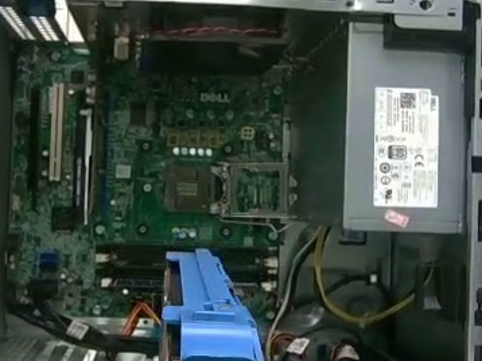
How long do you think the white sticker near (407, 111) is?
7.7 cm end to end.

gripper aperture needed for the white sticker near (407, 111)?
The white sticker near (407, 111): about 4.1 cm.

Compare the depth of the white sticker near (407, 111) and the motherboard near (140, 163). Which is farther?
The motherboard sits farther back.

